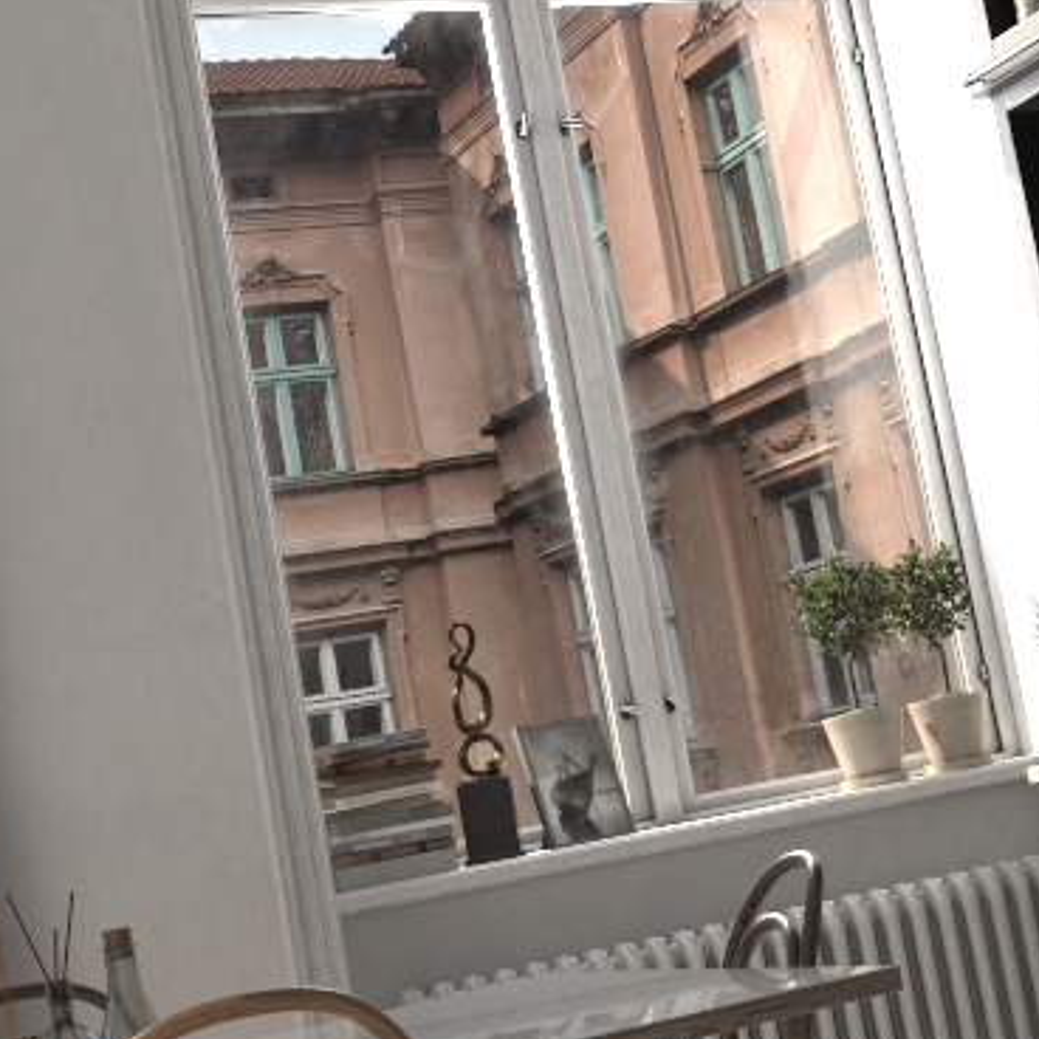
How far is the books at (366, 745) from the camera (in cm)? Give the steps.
Edge pixels: (316, 761), (430, 743)
Physical span ≈ 22.8 cm
Span in pixels = √((430 − 316)² + (761 − 743)²) = 115 px
Focal length ≈ 2500 px
Depth = focal length × physical span / span in pixels = 2500 × 22.8 / 115 = 495.7 cm
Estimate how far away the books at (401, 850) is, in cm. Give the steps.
Edge pixels: (329, 850), (457, 843)
Physical span ≈ 25.1 cm
Span in pixels = √((457 − 329)² + (850 − 843)²) = 128 px
Depth = focal length × physical span / span in pixels = 2500 × 25.1 / 128 = 490.2 cm
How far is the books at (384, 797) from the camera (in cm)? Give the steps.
Edge pixels: (322, 802), (446, 792)
Physical span ≈ 24.5 cm
Span in pixels = √((446 − 322)² + (802 − 792)²) = 124 px
Depth = focal length × physical span / span in pixels = 2500 × 24.5 / 124 = 494.0 cm
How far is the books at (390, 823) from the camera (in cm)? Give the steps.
Edge pixels: (326, 824), (454, 819)
Physical span ≈ 25.1 cm
Span in pixels = √((454 − 326)² + (824 − 819)²) = 128 px
Depth = focal length × physical span / span in pixels = 2500 × 25.1 / 128 = 490.2 cm
